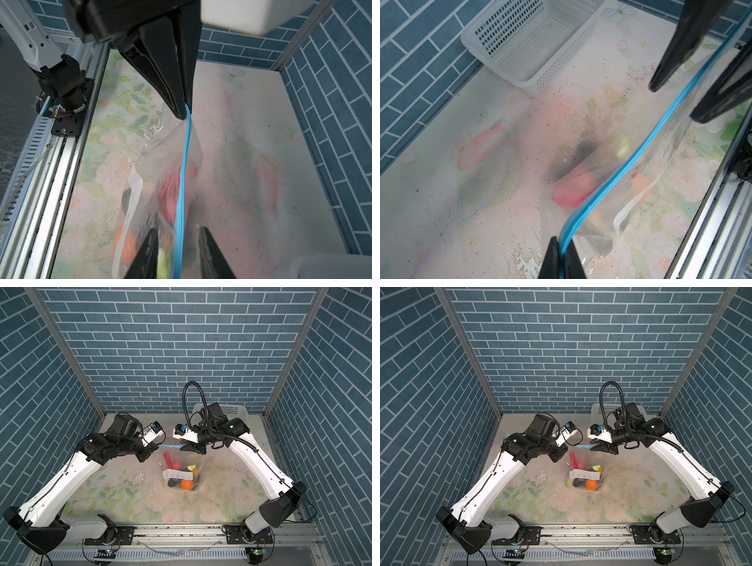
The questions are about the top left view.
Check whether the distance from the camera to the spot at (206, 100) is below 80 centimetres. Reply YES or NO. YES
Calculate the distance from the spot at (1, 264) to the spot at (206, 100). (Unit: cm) about 63.7 centimetres
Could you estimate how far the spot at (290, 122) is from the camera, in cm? about 60.4 centimetres
